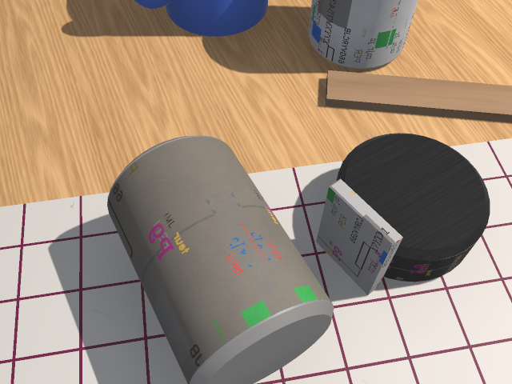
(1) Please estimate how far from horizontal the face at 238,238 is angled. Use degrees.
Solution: Around 12°.
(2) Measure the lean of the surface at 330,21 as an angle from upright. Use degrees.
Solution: Around 0°.
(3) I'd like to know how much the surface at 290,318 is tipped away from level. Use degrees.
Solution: Around 48°.
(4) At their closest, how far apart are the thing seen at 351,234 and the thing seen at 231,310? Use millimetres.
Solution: Around 27 mm.
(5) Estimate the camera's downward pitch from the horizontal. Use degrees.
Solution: Around 56°.
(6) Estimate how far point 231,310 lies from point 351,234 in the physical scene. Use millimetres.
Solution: Around 87 mm.
